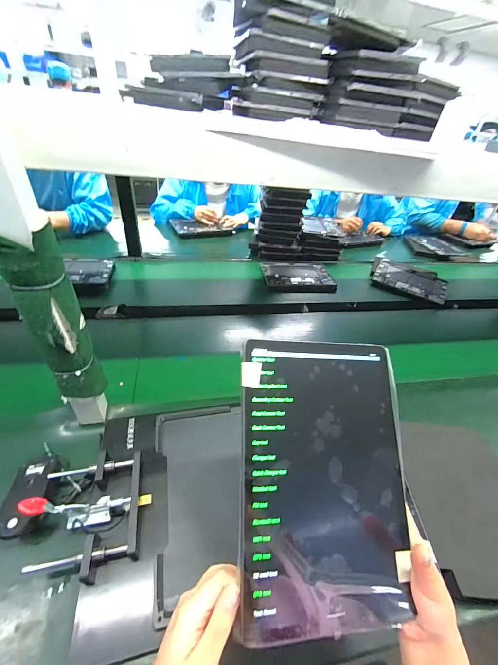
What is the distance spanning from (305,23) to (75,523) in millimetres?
991

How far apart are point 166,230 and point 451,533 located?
1475 mm

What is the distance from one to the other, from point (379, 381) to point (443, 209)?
5.953ft

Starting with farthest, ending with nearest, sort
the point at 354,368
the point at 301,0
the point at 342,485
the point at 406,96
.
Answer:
the point at 406,96 → the point at 301,0 → the point at 354,368 → the point at 342,485

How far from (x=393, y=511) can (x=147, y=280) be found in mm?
998

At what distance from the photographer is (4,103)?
25.9 cm

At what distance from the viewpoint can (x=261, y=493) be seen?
261mm

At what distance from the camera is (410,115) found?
0.665 meters

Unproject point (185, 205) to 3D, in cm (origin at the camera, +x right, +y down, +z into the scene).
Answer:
(-31.1, -61.7, 138.4)

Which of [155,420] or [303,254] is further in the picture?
[303,254]

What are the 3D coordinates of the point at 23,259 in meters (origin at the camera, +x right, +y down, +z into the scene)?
(-0.246, -0.079, 0.310)

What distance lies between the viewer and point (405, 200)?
1.732 meters

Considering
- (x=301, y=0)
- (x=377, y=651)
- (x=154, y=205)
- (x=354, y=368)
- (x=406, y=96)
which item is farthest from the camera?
(x=154, y=205)

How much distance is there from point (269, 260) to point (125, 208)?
563 millimetres

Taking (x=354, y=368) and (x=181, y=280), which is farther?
(x=181, y=280)

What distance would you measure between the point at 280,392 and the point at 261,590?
16.6 centimetres

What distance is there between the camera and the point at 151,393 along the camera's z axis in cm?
61.1

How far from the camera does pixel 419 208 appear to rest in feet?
5.421

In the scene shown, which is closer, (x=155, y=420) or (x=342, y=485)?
(x=342, y=485)

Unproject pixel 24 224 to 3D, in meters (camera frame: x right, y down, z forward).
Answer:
(-0.234, -0.113, 0.297)

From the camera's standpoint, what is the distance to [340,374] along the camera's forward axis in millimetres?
306

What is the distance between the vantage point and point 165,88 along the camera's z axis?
595 millimetres

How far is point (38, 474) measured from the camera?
433 millimetres
